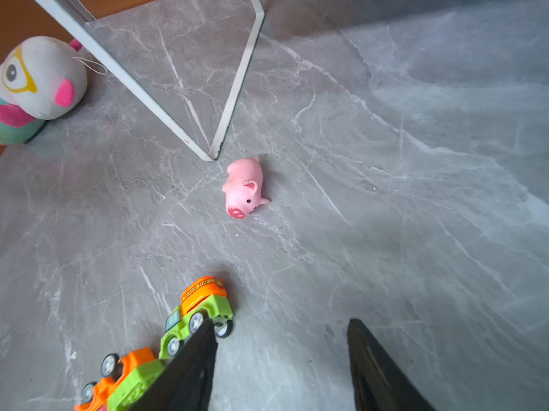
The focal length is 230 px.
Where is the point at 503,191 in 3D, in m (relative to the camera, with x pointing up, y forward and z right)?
(0.008, 0.139, 0.143)

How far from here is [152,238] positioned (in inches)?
9.12

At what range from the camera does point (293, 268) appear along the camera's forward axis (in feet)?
0.560

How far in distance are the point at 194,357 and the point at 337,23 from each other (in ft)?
0.969

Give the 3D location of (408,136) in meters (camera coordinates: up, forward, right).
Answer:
(0.049, 0.172, 0.103)

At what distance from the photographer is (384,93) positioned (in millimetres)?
192

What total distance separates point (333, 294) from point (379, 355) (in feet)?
0.276

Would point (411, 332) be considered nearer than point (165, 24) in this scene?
Yes

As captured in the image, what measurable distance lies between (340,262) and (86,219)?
0.292m

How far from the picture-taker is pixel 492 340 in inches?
4.71

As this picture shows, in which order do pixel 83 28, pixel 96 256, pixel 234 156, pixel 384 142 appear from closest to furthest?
pixel 83 28 → pixel 384 142 → pixel 234 156 → pixel 96 256

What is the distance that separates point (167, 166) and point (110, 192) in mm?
82

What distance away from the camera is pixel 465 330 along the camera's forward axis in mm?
125

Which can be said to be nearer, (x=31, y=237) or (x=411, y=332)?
(x=411, y=332)

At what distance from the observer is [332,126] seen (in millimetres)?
200

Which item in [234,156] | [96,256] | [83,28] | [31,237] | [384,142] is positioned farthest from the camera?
[31,237]

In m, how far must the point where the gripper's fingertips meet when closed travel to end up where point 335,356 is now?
0.070

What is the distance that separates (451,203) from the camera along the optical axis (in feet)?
0.483

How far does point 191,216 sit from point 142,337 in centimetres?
10.1

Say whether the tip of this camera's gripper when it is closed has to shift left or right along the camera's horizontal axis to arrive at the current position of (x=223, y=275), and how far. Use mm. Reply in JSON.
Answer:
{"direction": "left", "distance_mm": 45}

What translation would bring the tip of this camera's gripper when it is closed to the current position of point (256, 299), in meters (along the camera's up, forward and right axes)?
(-0.016, 0.077, -0.017)

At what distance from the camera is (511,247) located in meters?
0.129

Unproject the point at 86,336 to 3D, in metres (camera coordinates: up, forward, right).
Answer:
(-0.112, 0.220, -0.173)

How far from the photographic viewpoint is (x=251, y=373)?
157mm

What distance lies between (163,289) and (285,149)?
15.8cm

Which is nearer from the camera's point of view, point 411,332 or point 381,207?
point 411,332

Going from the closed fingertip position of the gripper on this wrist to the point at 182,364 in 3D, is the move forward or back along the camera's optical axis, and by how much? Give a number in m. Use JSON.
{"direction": "back", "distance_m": 0.024}
